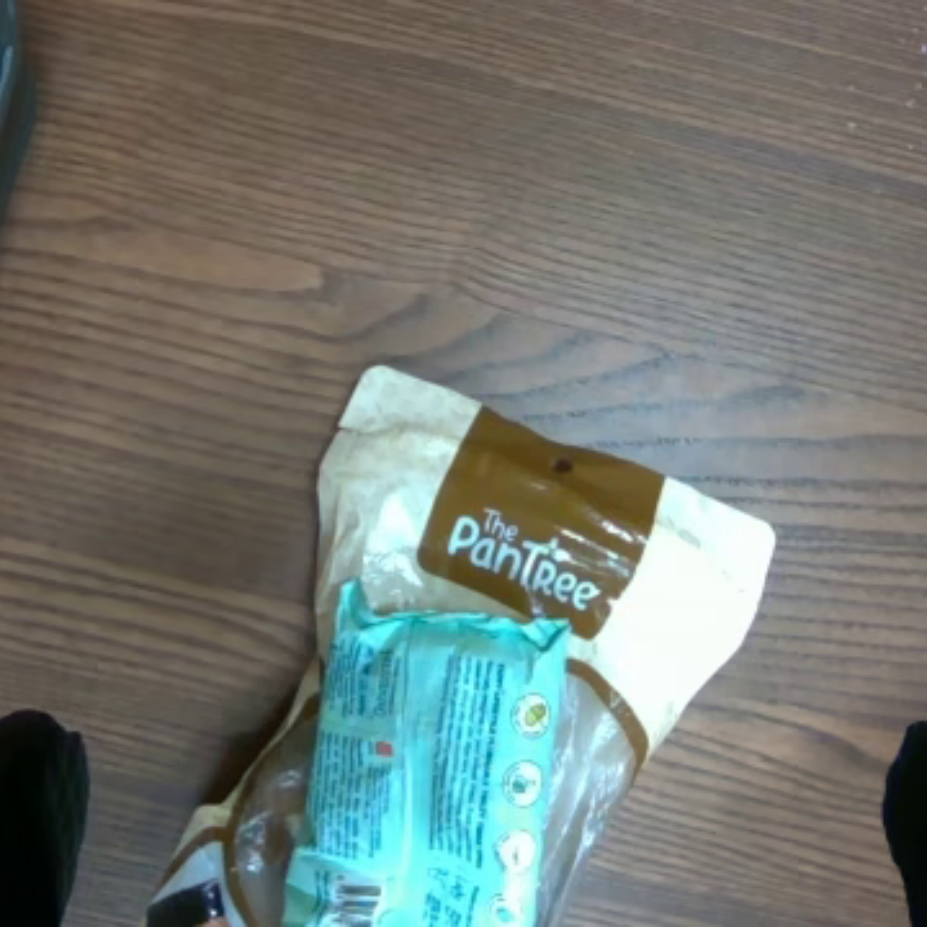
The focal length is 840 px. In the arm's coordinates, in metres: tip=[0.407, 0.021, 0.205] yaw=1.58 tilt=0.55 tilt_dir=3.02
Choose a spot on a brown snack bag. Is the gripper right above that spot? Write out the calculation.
Brown snack bag: pixel (487, 518)
Spot straight below the gripper: (427, 627)
Gap right in the picture: about 0.019 m
Gap up in the picture: about 0.033 m
Picture right, in the arm's axes = (cos(yaw), sin(yaw)) = (cos(1.58), sin(1.58)) = (-0.009, 1.000)
Picture up, in the arm's axes = (-sin(yaw), cos(yaw)) = (-1.000, -0.009)
Move = gap right * picture right + gap up * picture up = 0.019 * (-0.009, 1.000) + 0.033 * (-1.000, -0.009) = (-0.033, 0.019) m
New position = tip + move = (0.407, 0.021) + (-0.033, 0.019) = (0.374, 0.040) m
Length of the move = sqrt((-0.033)^2 + 0.019^2) = 0.038 m
Lined up (within 0.02 m)? 0.038 >= 0.02, so no
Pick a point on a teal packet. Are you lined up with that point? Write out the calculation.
Teal packet: pixel (421, 848)
Spot straight below the gripper: (427, 627)
Gap right in the picture: about -0.002 m
Gap up in the picture: about -0.065 m
Picture right, in the arm's axes = (cos(yaw), sin(yaw)) = (cos(1.58), sin(1.58)) = (-0.009, 1.000)
Picture up, in the arm's axes = (-sin(yaw), cos(yaw)) = (-1.000, -0.009)
Move = gap right * picture right + gap up * picture up = -0.002 * (-0.009, 1.000) + (-0.065) * (-1.000, -0.009) = (0.065, -0.001) m
New position = tip + move = (0.407, 0.021) + (0.065, -0.001) = (0.472, 0.020) m
Length of the move = sqrt(0.065^2 + (-0.001)^2) = 0.065 m
Lined up (within 0.02 m)? 0.065 >= 0.02, so no
